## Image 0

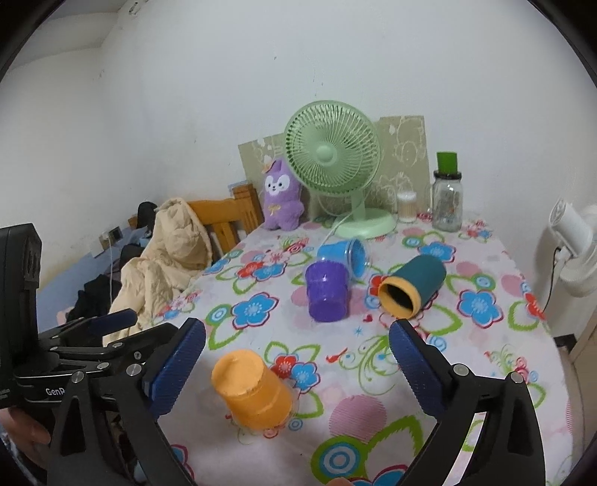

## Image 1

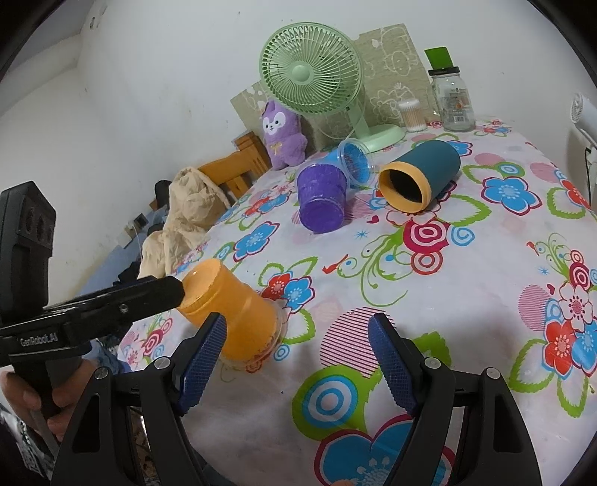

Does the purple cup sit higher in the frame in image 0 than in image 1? no
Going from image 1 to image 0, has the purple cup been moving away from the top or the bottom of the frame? the top
